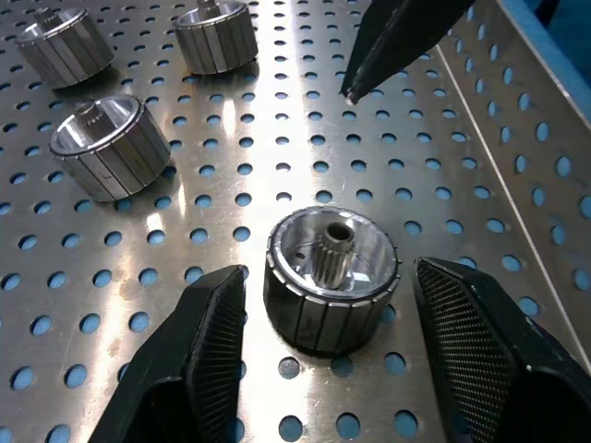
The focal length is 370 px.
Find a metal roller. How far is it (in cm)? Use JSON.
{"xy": [109, 145], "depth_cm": 12.3}
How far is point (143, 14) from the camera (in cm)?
23.2
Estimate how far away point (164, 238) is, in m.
0.130
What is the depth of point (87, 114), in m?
0.131
